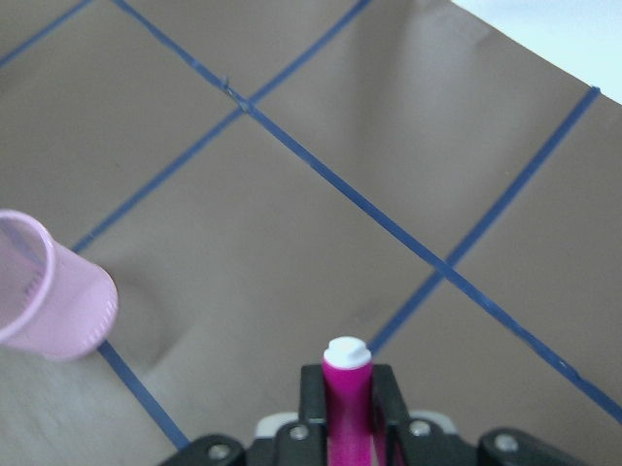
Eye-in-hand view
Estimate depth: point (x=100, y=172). 42.9 cm
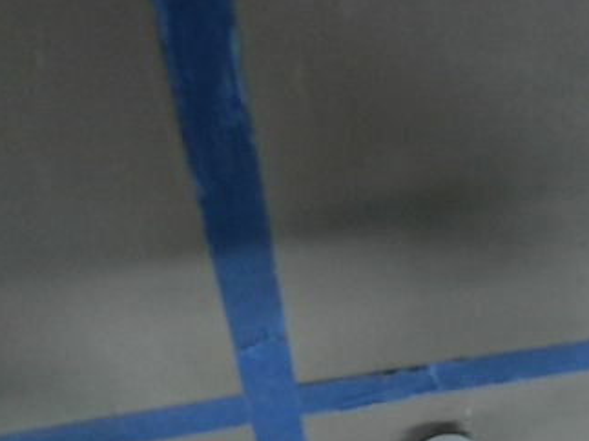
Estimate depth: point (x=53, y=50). 11.3 cm
